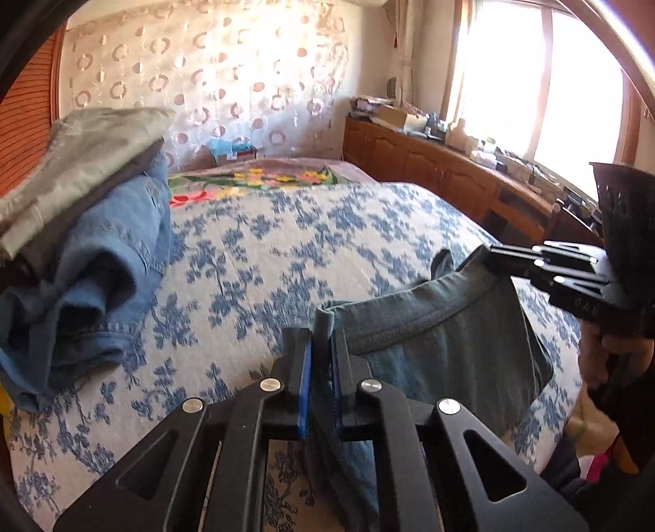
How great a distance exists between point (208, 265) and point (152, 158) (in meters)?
0.13

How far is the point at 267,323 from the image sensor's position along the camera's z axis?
0.19 metres

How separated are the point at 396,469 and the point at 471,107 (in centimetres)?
220.7

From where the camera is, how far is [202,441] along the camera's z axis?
54 millimetres

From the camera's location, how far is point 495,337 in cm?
15.3

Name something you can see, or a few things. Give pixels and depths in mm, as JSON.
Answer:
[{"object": "wooden sideboard", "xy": [442, 172], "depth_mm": 1343}]

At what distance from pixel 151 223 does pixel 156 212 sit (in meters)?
0.02

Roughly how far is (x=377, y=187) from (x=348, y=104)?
1994 mm

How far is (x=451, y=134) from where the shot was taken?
141.9 cm

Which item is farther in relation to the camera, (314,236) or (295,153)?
(295,153)

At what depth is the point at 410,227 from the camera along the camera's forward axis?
0.34 m

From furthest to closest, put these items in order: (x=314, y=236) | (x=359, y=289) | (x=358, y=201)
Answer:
1. (x=358, y=201)
2. (x=314, y=236)
3. (x=359, y=289)

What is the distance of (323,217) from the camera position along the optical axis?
0.33 m

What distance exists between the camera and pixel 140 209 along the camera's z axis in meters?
0.13

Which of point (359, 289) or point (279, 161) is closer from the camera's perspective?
point (359, 289)

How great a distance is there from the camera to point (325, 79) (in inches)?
64.87

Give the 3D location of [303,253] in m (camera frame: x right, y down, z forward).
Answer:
(-0.019, -0.022, 0.266)

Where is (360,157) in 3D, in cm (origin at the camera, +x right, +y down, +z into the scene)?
(33.1, -100.2, 197.8)
